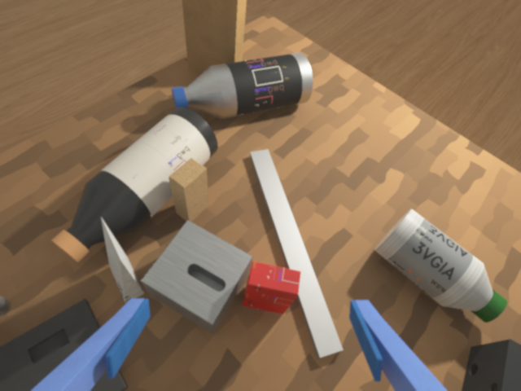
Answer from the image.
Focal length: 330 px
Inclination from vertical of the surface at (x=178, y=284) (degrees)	90°
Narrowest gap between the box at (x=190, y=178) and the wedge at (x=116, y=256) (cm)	6.8 centimetres
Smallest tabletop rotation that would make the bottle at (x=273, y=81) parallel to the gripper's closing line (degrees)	22°
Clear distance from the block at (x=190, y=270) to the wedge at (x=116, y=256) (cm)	0.6 centimetres
